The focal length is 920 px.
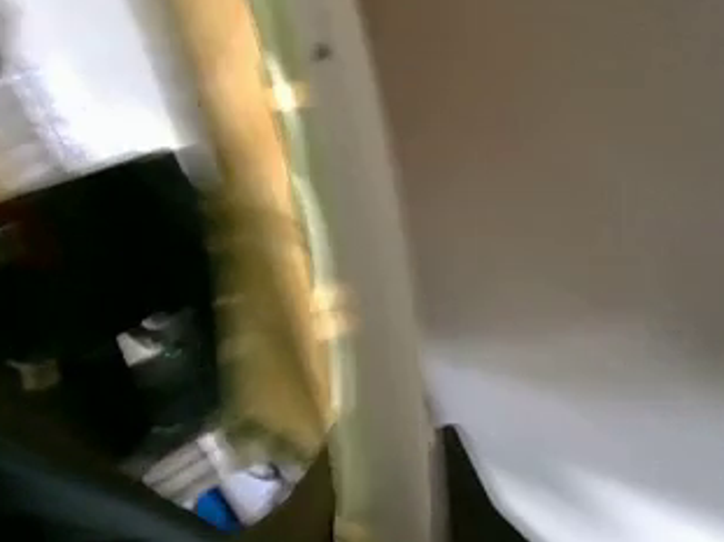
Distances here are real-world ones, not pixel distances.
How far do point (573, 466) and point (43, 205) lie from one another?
165mm

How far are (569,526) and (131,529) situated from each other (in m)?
0.102

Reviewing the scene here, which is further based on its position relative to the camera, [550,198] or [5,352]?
[5,352]

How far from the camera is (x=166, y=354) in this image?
0.976ft

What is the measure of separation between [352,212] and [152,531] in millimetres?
140

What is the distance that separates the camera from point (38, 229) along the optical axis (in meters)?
0.264

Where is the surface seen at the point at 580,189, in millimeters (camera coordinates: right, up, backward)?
(35, 13, -145)

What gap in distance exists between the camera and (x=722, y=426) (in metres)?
0.143

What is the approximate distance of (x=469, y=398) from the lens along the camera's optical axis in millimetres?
234

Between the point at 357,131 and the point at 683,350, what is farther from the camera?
the point at 683,350

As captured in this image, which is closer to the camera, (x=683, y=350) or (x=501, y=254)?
(x=683, y=350)

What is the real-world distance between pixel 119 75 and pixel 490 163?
26.0 cm

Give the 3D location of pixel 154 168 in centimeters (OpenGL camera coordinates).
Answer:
(-6.4, 3.2, -29.5)

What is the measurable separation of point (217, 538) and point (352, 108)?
0.463ft

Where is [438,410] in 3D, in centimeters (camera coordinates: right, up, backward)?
(2.2, -4.0, -25.8)

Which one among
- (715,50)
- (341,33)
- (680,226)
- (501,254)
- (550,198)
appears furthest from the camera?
(501,254)

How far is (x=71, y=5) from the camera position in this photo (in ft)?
1.341

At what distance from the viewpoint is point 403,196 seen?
206mm

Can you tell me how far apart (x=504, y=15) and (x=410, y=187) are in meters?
0.064

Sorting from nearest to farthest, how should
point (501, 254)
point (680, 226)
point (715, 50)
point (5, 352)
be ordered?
point (715, 50)
point (680, 226)
point (501, 254)
point (5, 352)

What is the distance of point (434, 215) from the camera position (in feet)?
0.644

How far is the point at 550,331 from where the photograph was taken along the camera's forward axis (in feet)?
0.581

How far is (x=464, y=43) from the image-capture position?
154 mm
